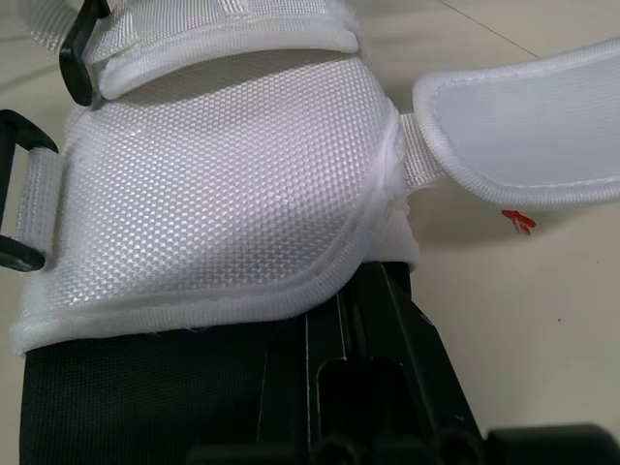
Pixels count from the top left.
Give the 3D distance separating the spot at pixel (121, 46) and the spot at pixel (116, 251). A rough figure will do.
2 inches.
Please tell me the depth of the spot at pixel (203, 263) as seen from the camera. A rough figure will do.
3 inches.
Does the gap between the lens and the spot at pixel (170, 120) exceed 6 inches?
No.
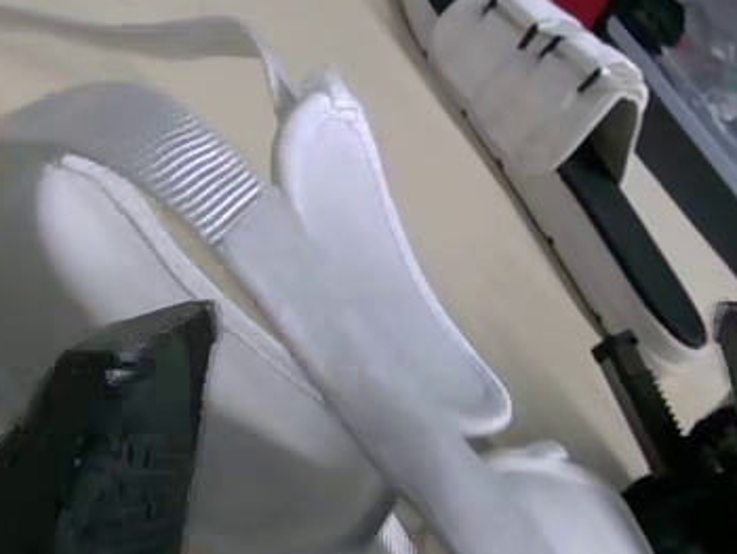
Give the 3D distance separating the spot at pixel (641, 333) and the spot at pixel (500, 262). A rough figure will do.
3 inches.
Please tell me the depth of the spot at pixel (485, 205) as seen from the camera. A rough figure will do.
15 inches.
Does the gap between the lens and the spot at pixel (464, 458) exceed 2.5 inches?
Yes.
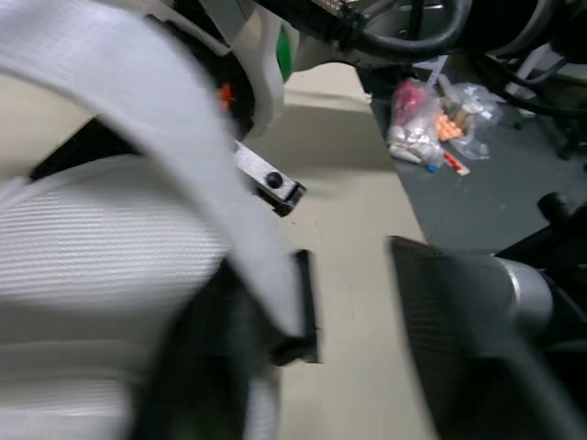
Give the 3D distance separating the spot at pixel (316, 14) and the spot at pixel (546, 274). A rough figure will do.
15 inches.
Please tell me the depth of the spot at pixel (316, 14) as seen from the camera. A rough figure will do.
3 inches.
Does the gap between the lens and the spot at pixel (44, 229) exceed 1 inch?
Yes.
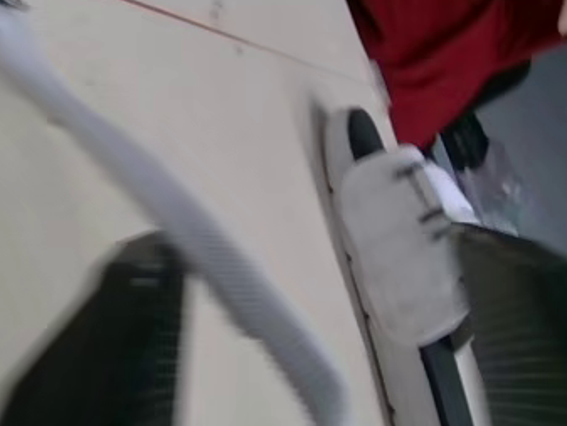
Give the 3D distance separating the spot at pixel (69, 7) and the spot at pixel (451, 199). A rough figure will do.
10 inches.
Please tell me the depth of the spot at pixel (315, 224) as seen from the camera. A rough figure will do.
13 inches.
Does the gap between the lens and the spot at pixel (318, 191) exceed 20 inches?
No.
